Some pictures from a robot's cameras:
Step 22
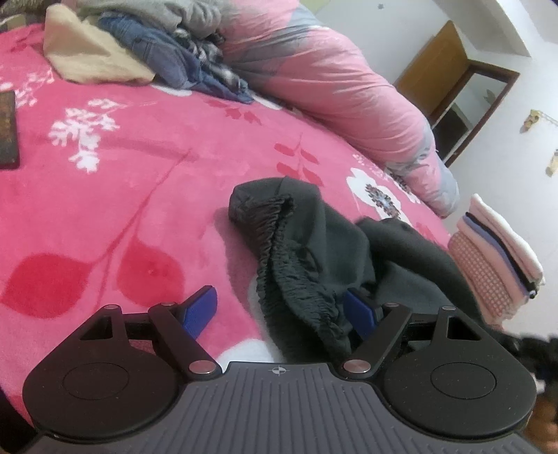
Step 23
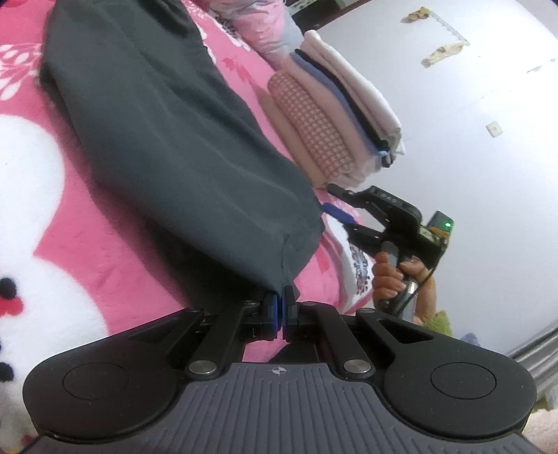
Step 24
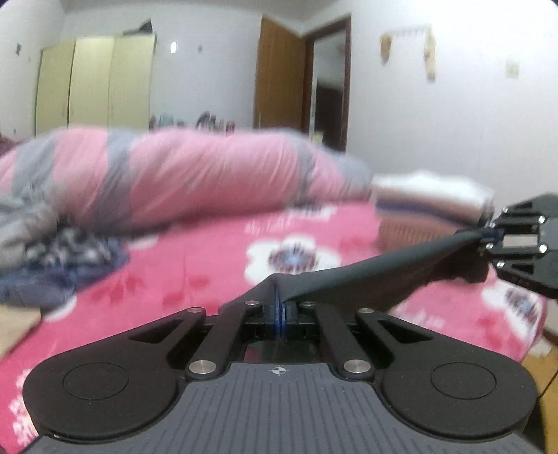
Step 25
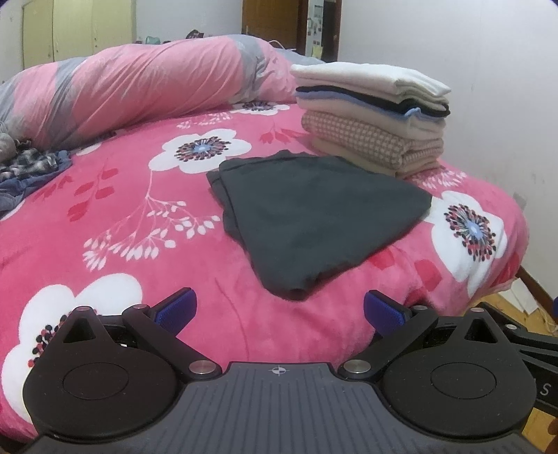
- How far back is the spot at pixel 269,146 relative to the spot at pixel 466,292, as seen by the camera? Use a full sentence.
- Seen from the camera, the spot at pixel 269,146 lies further off than the spot at pixel 466,292 by about 0.270 metres.
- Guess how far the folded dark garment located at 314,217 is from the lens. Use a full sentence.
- The scene depth at the folded dark garment located at 314,217 is 0.325 metres.
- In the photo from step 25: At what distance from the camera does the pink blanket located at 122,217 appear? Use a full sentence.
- Looking through the camera, the pink blanket located at 122,217 is about 0.358 metres away.
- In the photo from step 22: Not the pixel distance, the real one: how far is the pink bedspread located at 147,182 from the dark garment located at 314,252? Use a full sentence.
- The straight-line distance between the pink bedspread located at 147,182 and the dark garment located at 314,252 is 0.143 metres.
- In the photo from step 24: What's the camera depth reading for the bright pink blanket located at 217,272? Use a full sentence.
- The bright pink blanket located at 217,272 sits 0.537 metres from the camera.
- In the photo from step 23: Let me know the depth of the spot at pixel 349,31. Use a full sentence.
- The spot at pixel 349,31 sits 1.549 metres from the camera.
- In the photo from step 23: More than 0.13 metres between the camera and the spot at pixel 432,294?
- yes
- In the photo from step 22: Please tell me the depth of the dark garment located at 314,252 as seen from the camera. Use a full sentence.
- The camera's distance to the dark garment located at 314,252 comes out to 0.168 metres.
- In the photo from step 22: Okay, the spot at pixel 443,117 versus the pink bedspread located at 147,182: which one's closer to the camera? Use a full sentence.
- Between the spot at pixel 443,117 and the pink bedspread located at 147,182, the one more in the foreground is the pink bedspread located at 147,182.
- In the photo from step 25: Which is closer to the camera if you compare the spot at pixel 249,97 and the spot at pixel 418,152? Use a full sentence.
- In the comparison between the spot at pixel 249,97 and the spot at pixel 418,152, the closer to the camera is the spot at pixel 418,152.
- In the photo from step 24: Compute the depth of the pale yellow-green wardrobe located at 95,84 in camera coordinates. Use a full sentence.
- Along the camera's viewing axis, the pale yellow-green wardrobe located at 95,84 is 1.365 metres out.
